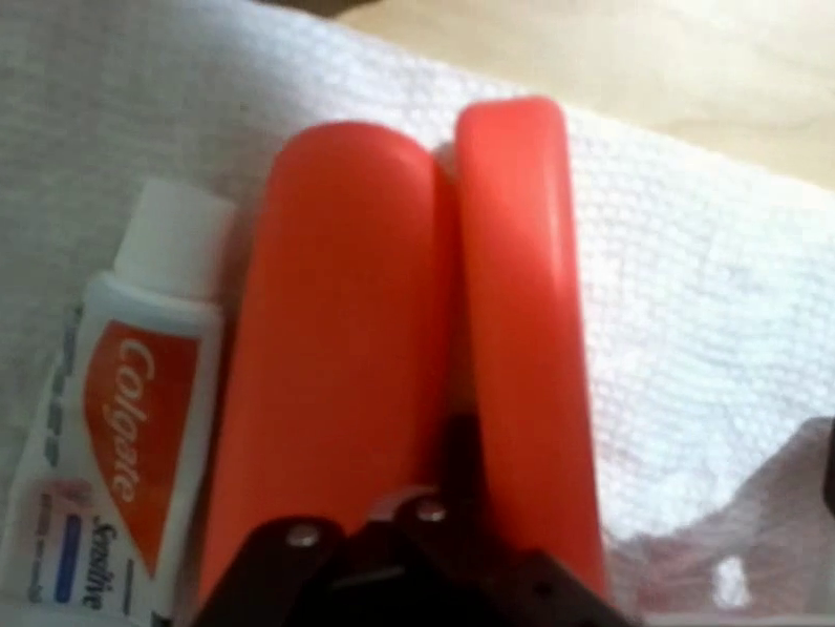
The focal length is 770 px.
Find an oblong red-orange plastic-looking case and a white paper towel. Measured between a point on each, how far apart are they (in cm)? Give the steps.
Oblong red-orange plastic-looking case: at (514, 185), depth: about 13.7 cm
White paper towel: at (785, 311), depth: about 17.1 cm
Gap in the image plane: about 6.3 cm
Depth gap = 17.1 - 13.7 = 3.4 cm
Straight-line distance = sqrt(gap in the image plane^2 + depth gap^2) = sqrt(6.3^2 + 3.4^2) = 7.2 cm
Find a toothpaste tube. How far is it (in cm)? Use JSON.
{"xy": [104, 492], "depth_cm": 15.7}
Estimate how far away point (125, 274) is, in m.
0.15
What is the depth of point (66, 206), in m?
0.16
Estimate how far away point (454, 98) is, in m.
0.16
